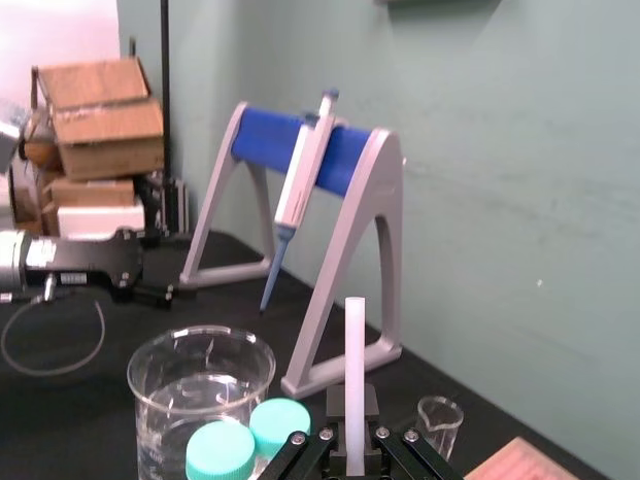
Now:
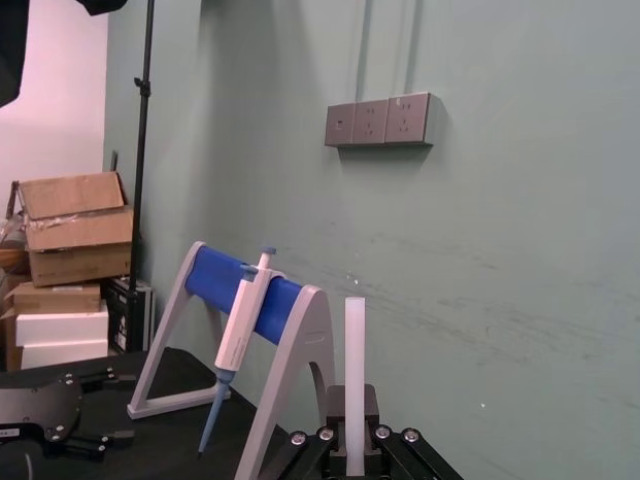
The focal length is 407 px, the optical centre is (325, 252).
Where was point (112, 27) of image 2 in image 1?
out of view
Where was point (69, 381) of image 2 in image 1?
[127, 236]
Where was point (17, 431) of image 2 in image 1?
[84, 276]
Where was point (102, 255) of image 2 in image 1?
[131, 150]
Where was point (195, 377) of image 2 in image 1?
[242, 254]
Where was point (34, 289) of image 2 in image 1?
[69, 184]
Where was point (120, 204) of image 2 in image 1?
[144, 94]
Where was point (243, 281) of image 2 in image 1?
[304, 128]
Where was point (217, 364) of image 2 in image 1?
[278, 219]
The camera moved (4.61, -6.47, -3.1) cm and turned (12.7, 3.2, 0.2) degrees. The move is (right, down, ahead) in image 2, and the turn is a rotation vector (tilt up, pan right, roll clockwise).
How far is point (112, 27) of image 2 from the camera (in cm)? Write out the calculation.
Same point in image 1: out of view, so can't triangulate
Depth by eye: about 221.2 cm
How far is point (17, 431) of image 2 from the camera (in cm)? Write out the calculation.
Same point in image 1: (84, 276)
Lens distortion: small
Corrected for the turn = (84, 276) rotated by (-12.7, -3.2, -0.2) degrees = (42, 373)
Parallax in y = 373 - 431 = -58 px
Pixels from centre = 373 - 252 = 121 px
Depth = (focal length * move down - pixels from centre * move ahead) / parallax = (407 * (-6.47) - 121 * (-3.1)) / (-58) = (-2633.29 - (-375.1)) / (-58) = -2258.19 / (-58) = 38.9 cm
